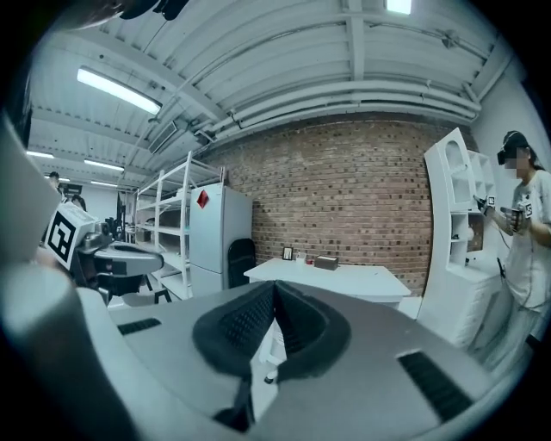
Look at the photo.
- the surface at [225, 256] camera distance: 114.2 cm
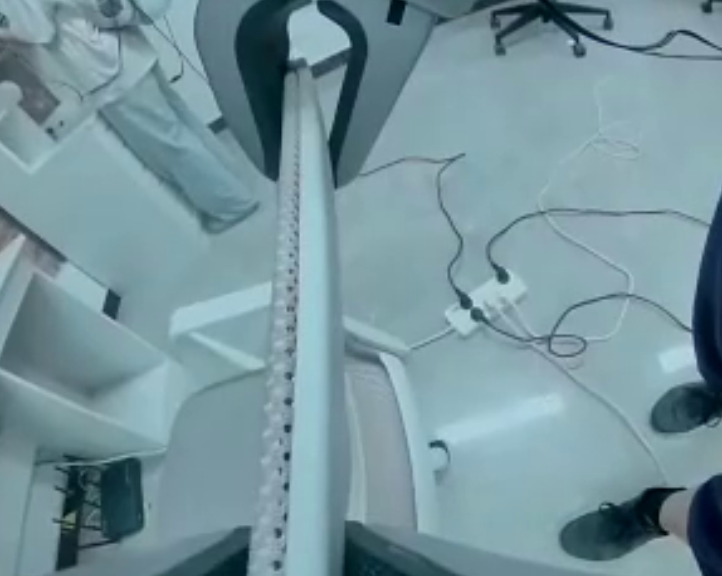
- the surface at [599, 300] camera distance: 91.9 cm
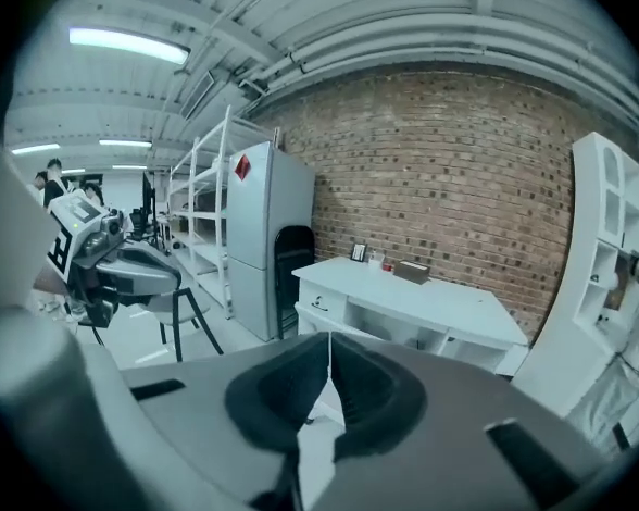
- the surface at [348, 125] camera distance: 114.5 cm
